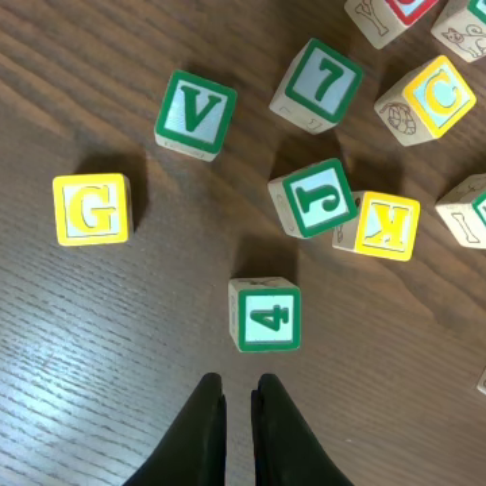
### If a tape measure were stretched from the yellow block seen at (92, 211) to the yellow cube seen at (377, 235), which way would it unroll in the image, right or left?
right

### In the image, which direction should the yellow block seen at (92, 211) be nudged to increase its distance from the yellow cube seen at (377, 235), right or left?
left

